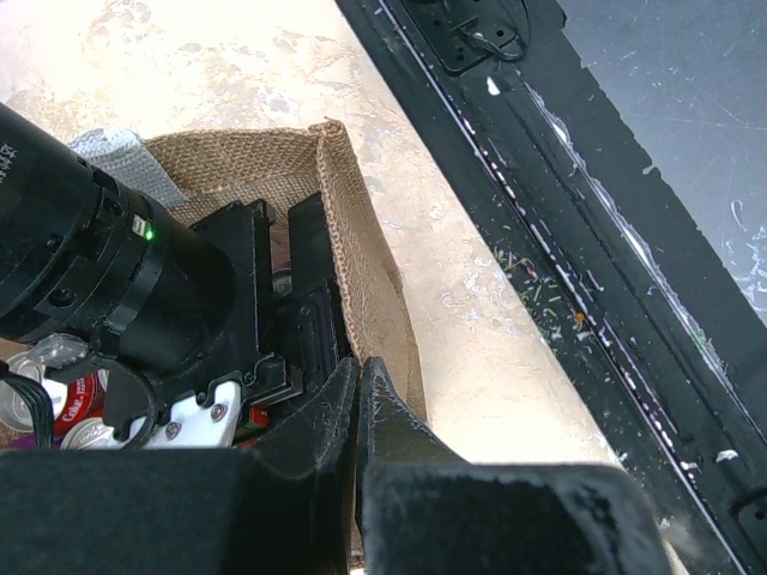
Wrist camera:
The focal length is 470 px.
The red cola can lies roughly 24.8 cm from the fingertips.
